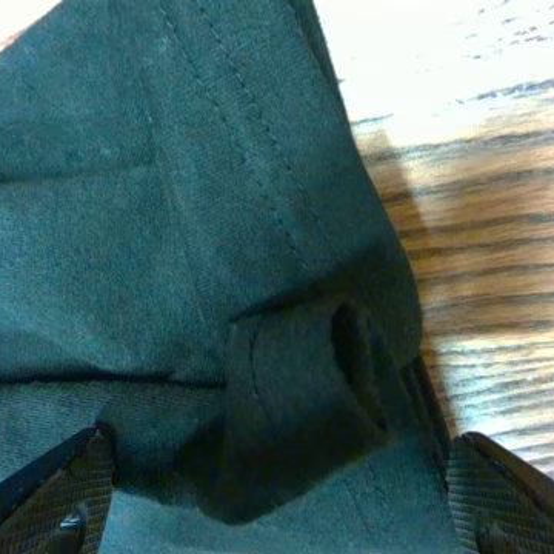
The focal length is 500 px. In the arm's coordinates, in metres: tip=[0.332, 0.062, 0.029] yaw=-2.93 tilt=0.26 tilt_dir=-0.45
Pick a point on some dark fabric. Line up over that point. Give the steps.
Dark fabric: at (106, 256)
Where the gripper would land: (285, 437)
Gap right in the picture ≈ -0.049 m
Gap up in the picture ≈ 0.031 m
Picture right, in the arm's axes = (cos(yaw), sin(yaw)) = (cos(-2.93), sin(-2.93)) = (-0.978, -0.210)
Picture up, in the arm's axes = (-sin(yaw), cos(yaw)) = (0.210, -0.978)
Move = gap right × picture right + gap up × picture up = -0.049 × (-0.978, -0.210) + 0.031 × (0.210, -0.978) = (0.054, -0.020) m
New position = tip + move = (0.332, 0.062) + (0.054, -0.020) = (0.386, 0.042) m
Distance to move = √(0.054² + (-0.020)²) = 0.058 m
Already lined up (within 0.02 m)? 0.058 ≥ 0.02, so no
